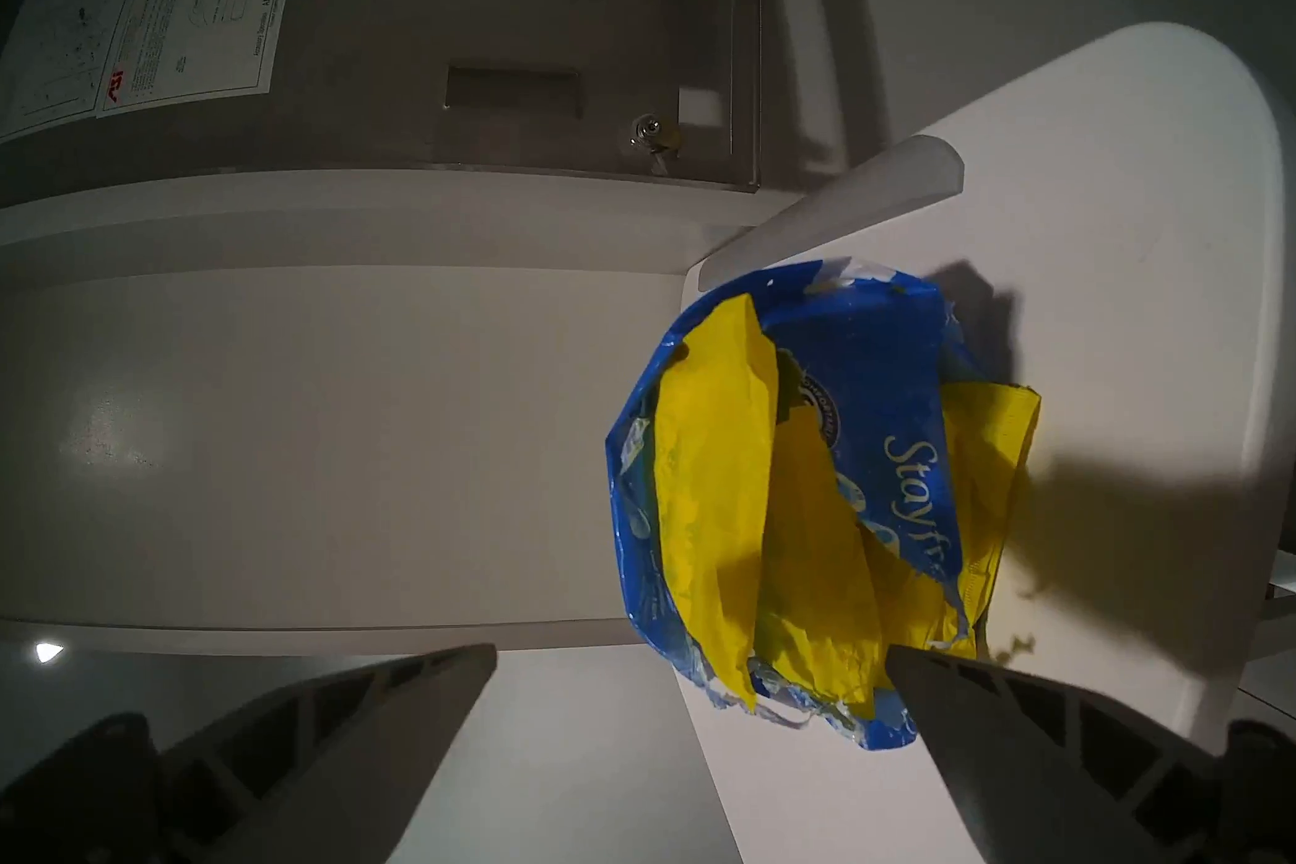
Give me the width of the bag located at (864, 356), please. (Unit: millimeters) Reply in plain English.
The width of the bag located at (864, 356) is 127 millimeters.
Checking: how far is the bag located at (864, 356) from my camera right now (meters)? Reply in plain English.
Along the camera's viewing axis, the bag located at (864, 356) is 0.176 meters out.
